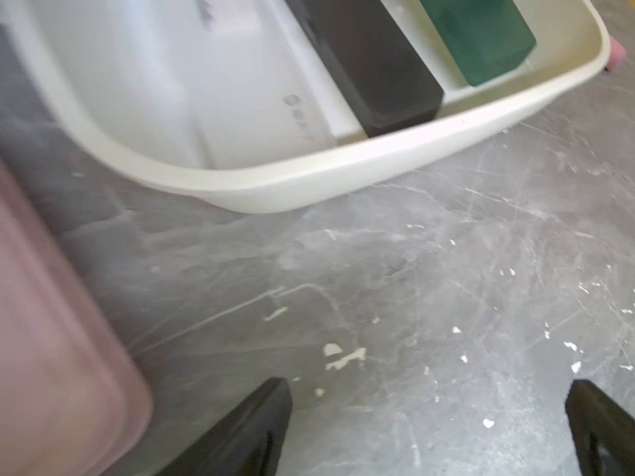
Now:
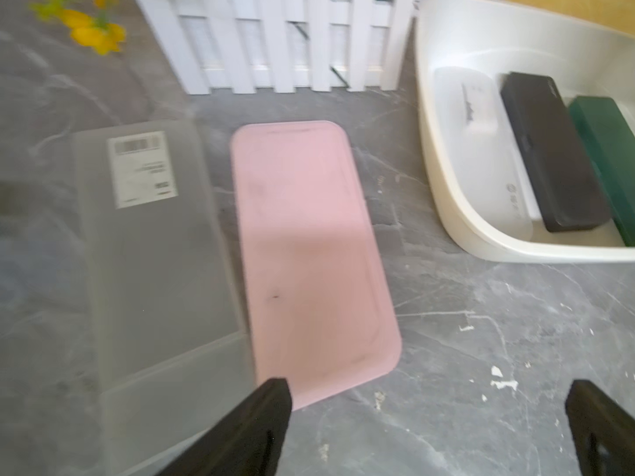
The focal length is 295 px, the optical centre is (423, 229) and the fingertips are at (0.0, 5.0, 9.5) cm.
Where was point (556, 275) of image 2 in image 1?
[395, 193]
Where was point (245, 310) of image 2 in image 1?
out of view
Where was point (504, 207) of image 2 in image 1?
[286, 131]
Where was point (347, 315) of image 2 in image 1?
out of view
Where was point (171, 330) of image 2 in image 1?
out of view
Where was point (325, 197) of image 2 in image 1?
out of view
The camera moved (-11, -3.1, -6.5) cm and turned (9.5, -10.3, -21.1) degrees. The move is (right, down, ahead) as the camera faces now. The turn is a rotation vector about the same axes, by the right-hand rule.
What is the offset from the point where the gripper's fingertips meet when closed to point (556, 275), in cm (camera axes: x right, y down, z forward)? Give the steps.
In image 1: (395, 193)
Lens distortion: small
With the camera's turn undone = (395, 193) rotated by (-9.5, 10.3, 21.1) degrees = (453, 243)
Shift in x = 453 - 556 = -103 px
Pixels from centre = 453 - 423 = 30 px
Depth = (focal length × move right - pixels from centre × move ahead) / shift = (295 × (-11) - 30 × (-6.5)) / (-103) = (-3245 - (-195)) / (-103) = -3050 / (-103) = 29.6 cm
Right of the camera ≈ 13.3 cm
Down from the camera ≈ 4.3 cm
From the fingertips = (right, down, depth) - fingertips = (13.3, 4.3, 29.6) - (0.0, 5.0, 9.5) = (13.3, -0.7, 20.1) cm
If I closed now, would that point be between the fingertips? no
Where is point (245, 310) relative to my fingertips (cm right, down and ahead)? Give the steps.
In image 1: out of view, so can't triangulate
Depth ≈ 20.1 cm
Right of the camera ≈ -12.2 cm
Down from the camera ≈ 5.2 cm
From the fingertips = (right, down, depth) - fingertips = (-12.2, 5.2, 20.1) - (0.0, 5.0, 9.5) = (-12.2, 0.2, 10.6) cm
If I closed now, would that point be between the fingertips? no
